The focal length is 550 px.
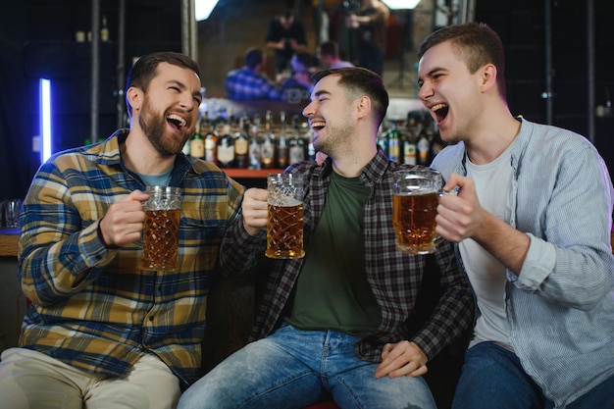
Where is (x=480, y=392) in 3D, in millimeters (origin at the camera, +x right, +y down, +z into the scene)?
(489, 532, 1545)

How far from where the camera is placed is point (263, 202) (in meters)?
1.63

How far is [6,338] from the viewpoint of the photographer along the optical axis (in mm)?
2281

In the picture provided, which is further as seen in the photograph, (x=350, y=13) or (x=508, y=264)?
(x=350, y=13)

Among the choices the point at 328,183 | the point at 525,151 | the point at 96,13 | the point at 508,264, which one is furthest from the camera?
the point at 96,13

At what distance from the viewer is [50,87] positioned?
15.6 feet

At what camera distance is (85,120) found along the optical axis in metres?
4.84

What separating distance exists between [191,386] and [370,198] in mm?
854

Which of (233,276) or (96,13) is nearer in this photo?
(233,276)

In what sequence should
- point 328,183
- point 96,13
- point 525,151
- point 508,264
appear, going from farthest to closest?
point 96,13 → point 328,183 → point 525,151 → point 508,264

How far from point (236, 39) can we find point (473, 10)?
76.6 inches

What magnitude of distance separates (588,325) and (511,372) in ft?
0.84

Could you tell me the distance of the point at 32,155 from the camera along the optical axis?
4.96m

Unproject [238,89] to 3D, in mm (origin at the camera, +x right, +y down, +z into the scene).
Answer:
(-578, -973, 4637)

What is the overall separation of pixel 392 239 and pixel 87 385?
42.0 inches

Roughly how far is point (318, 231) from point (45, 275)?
0.88m

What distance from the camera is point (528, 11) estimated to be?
4.72m

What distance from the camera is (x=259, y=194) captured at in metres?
1.64

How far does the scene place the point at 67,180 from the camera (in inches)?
69.3

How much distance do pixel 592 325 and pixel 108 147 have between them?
1627mm

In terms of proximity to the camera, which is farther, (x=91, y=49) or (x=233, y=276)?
(x=91, y=49)

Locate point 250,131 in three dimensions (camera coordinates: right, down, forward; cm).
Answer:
(-48, -61, 461)

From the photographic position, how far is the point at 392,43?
15.1 feet
